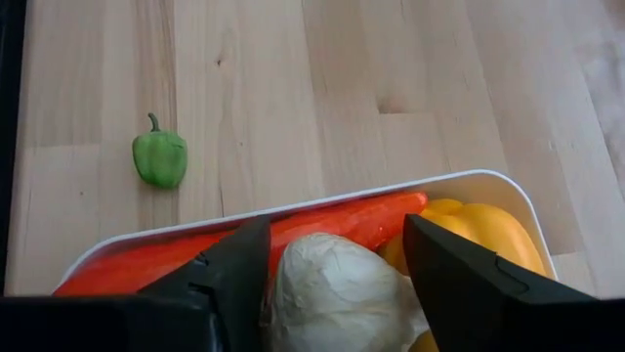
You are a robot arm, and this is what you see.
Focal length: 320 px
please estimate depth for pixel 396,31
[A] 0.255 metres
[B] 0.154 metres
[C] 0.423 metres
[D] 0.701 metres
[A]

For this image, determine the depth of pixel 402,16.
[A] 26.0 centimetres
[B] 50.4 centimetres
[A]

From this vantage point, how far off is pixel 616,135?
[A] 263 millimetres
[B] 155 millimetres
[A]

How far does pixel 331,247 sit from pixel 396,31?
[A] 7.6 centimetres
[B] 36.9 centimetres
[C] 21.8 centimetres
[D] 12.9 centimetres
[C]

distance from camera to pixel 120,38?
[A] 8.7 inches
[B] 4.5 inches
[A]

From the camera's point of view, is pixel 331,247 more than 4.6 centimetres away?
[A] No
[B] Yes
[B]

